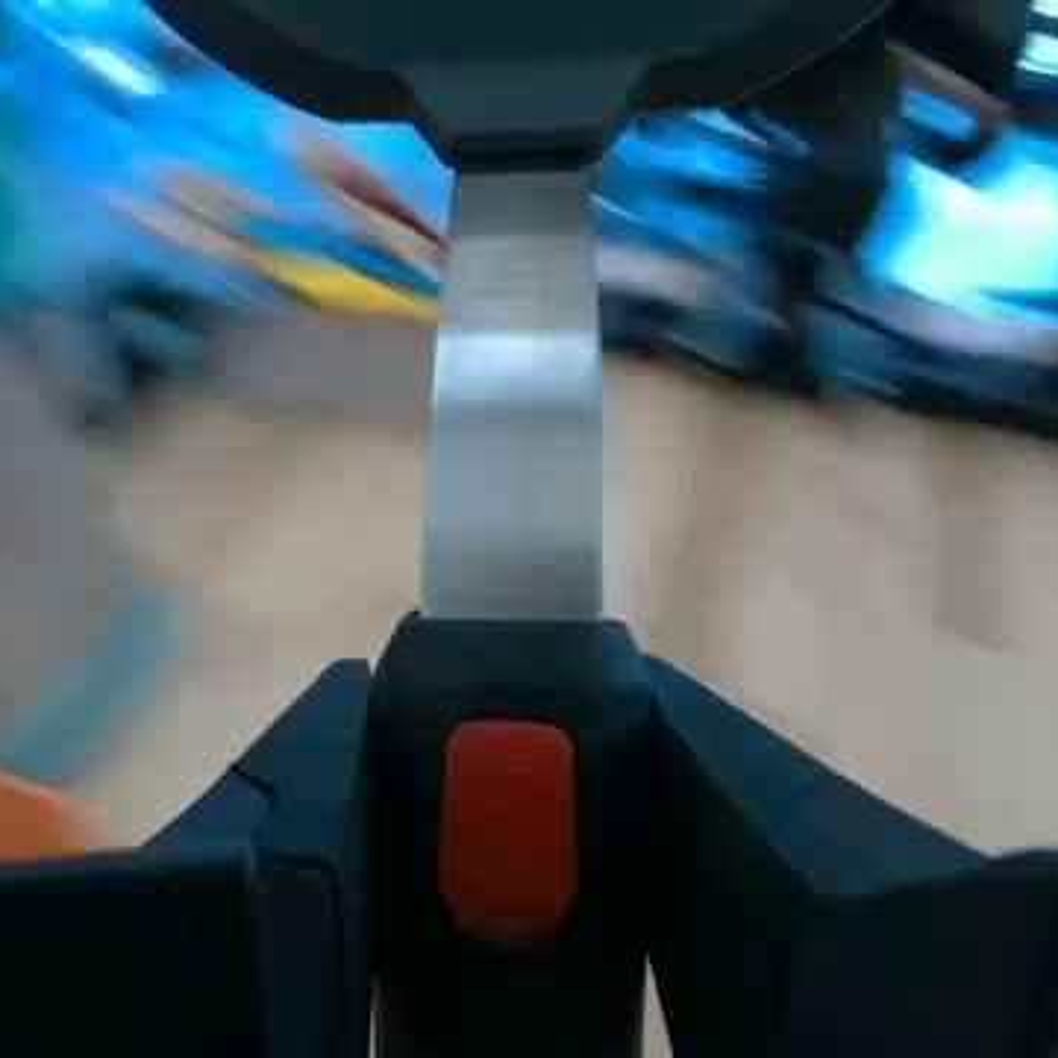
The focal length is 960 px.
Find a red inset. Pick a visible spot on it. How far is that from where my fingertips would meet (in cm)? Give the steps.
Where the fingertips would meet: at (509, 704), depth ≈ 11.0 cm
Red inset: at (509, 774), depth ≈ 8.3 cm
Ahead = object depth - fingertip depth = 8.3 - 11.0 = -2.7 cm
Right of the fingertips ≈ -0.2 cm
Down from the fingertips ≈ 0.2 cm
Total distance = √(ahead² + right² + down²) = √((-2.7)² + (-0.2)² + 0.2²) = 2.7 cm
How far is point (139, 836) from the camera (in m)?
0.366
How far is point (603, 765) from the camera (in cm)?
8.5
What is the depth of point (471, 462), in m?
0.100
